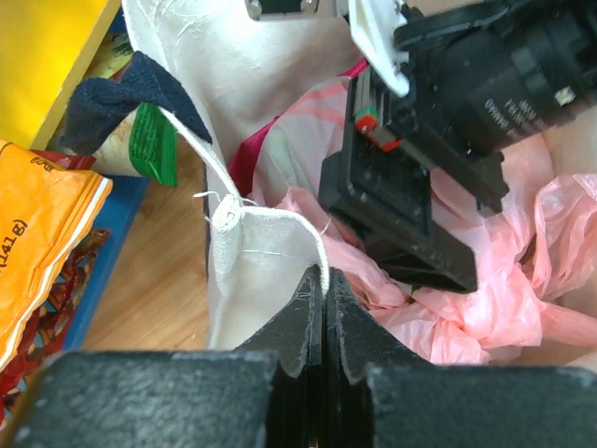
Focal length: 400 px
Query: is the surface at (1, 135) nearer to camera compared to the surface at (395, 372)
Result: No.
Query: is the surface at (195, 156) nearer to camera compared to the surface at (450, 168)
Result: No.
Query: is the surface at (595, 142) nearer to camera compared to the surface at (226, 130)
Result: Yes.
